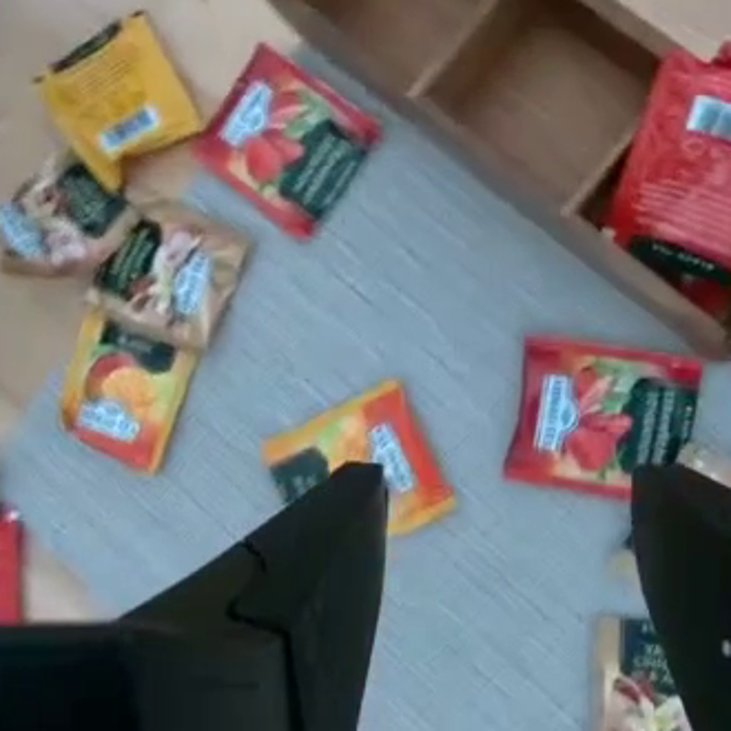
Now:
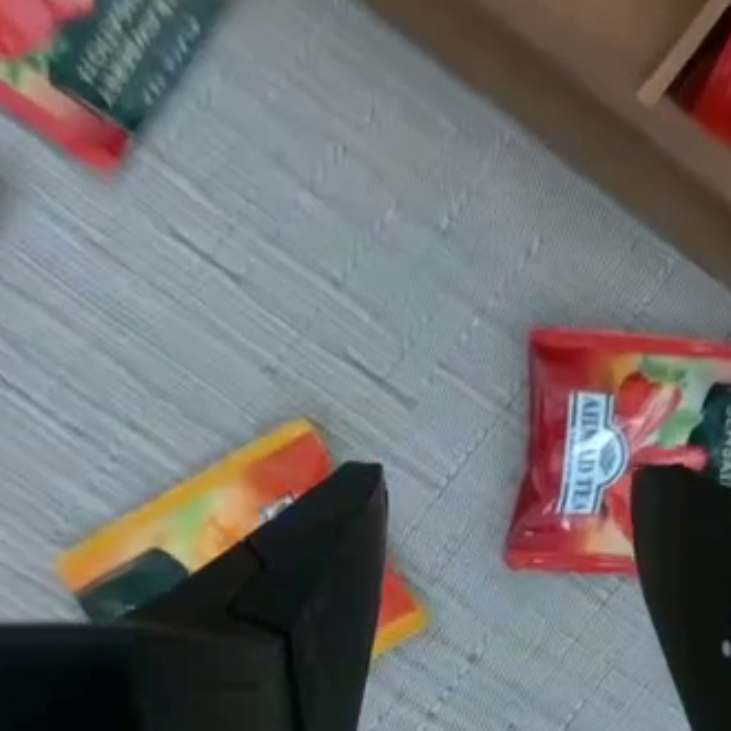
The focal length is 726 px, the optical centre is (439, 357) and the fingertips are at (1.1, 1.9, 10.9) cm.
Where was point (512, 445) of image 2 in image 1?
[513, 405]
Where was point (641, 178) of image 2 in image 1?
[583, 251]
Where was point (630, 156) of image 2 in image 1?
[569, 242]
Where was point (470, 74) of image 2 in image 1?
[498, 191]
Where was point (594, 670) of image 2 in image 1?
[560, 552]
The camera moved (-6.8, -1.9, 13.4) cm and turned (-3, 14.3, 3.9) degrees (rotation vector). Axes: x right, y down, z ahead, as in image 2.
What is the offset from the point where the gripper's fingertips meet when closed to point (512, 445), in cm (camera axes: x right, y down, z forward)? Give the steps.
In image 1: (513, 405)
Lens distortion: small
Without the rotation = (513, 405) rotated by (3, -14.3, -3.9) degrees = (333, 368)
Parallax in x = 333 - 512 = -179 px
Pixels from centre = 333 - 439 = -106 px
Depth = (focal length × move right - pixels from centre × move ahead) / parallax = (726 × (-6.8) - (-106) × 13.4) / (-179) = (-4936.8 - (-1420.4)) / (-179) = -3516.4 / (-179) = 19.6 cm
Right of the camera = (x - centre x) × depth / focal length = (512 - 439) × 19.6 / 726 = 2.0 cm
Down from the camera = (y - centre y) × depth / focal length = (445 - 357) × 19.6 / 726 = 2.4 cm
From the fingertips = (right, down, depth) - fingertips = (2.0, 2.4, 19.6) - (1.1, 1.9, 10.9) = (0.9, 0.5, 8.7) cm
Would the fingertips close on that exact spot? no
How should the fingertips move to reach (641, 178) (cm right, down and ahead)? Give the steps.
In image 1: (583, 251)
Lens distortion: small
Without the rotation = (583, 251) rotated by (3, -14.3, -3.9) degrees = (392, 210)
Parallax in x = 392 - 641 = -249 px
Pixels from centre = 392 - 439 = -47 px
Depth = (focal length × move right - pixels from centre × move ahead) / parallax = (726 × (-6.8) - (-47) × 13.4) / (-249) = (-4936.8 - (-629.8)) / (-249) = -4307 / (-249) = 17.3 cm
Right of the camera = (x - centre x) × depth / focal length = (641 - 439) × 17.3 / 726 = 4.8 cm
Down from the camera = (y - centre y) × depth / focal length = (178 - 357) × 17.3 / 726 = -4.3 cm
From the fingertips = (right, down, depth) - fingertips = (4.8, -4.3, 17.3) - (1.1, 1.9, 10.9) = (3.7, -6.2, 6.4) cm
Would the fingertips close on that exact spot? no
